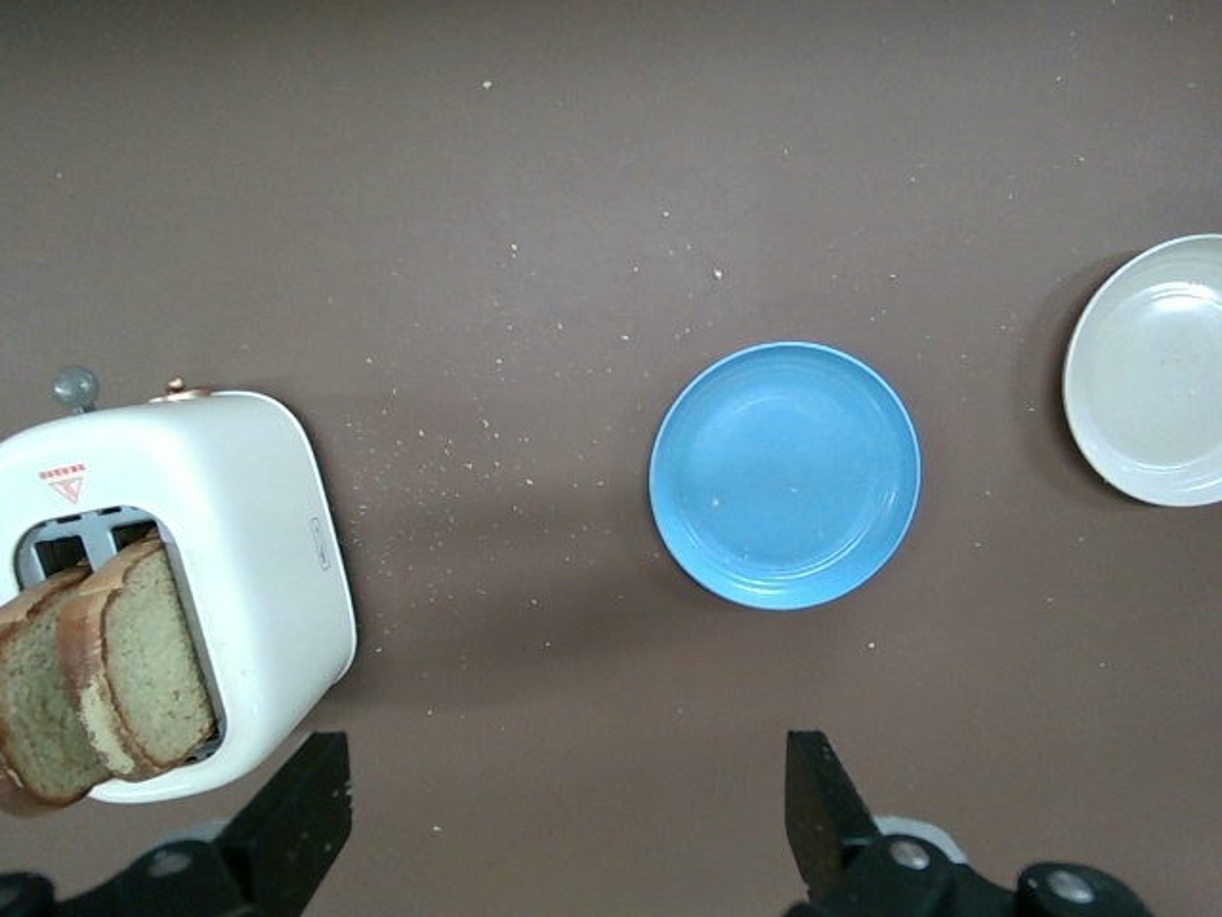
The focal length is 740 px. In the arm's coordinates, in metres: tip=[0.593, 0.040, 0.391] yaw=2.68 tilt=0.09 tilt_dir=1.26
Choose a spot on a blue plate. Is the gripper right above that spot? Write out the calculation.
Blue plate: at (785, 474)
Where the gripper would land: (596, 459)
Error right in the picture ≈ 0.140 m
Error up in the picture ≈ -0.013 m
Picture right, in the arm's axes = (cos(yaw), sin(yaw)) = (cos(2.68), sin(2.68)) = (-0.895, 0.445)
Picture up, in the arm's axes = (-sin(yaw), cos(yaw)) = (-0.445, -0.895)
Move = error right × picture right + error up × picture up = 0.140 × (-0.895, 0.445) + (-0.013) × (-0.445, -0.895) = (-0.120, 0.074) m
New position = tip + move = (0.593, 0.040) + (-0.120, 0.074) = (0.473, 0.114) m
Distance to move = √((-0.120)² + 0.074²) = 0.141 m
Lined up (within 0.02 m)? 0.141 ≥ 0.02, so no
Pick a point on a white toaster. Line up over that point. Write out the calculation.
White toaster: at (258, 535)
Where the gripper would land: (596, 459)
Error right in the picture ≈ -0.195 m
Error up in the picture ≈ -0.020 m
Picture right, in the arm's axes = (cos(yaw), sin(yaw)) = (cos(2.68), sin(2.68)) = (-0.895, 0.445)
Picture up, in the arm's axes = (-sin(yaw), cos(yaw)) = (-0.445, -0.895)
Move = error right × picture right + error up × picture up = -0.195 × (-0.895, 0.445) + (-0.020) × (-0.445, -0.895) = (0.183, -0.069) m
New position = tip + move = (0.593, 0.040) + (0.183, -0.069) = (0.776, -0.029) m
Distance to move = √(0.183² + (-0.069)²) = 0.196 m
Lined up to begin with (within 0.02 m)? 0.196 ≥ 0.02, so no
